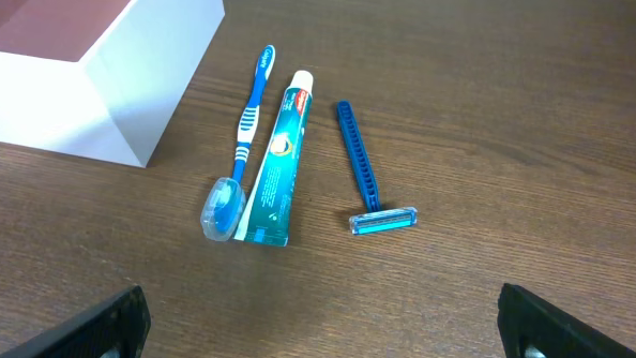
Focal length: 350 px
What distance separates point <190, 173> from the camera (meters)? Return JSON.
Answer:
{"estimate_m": 0.247}
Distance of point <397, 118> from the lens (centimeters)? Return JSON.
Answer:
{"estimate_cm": 28.8}
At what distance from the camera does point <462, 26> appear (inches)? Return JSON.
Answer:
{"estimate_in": 14.4}
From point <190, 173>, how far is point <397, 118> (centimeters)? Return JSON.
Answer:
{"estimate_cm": 16.9}
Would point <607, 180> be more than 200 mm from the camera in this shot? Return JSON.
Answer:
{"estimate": true}
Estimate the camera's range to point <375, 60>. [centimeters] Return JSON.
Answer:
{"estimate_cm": 32.6}
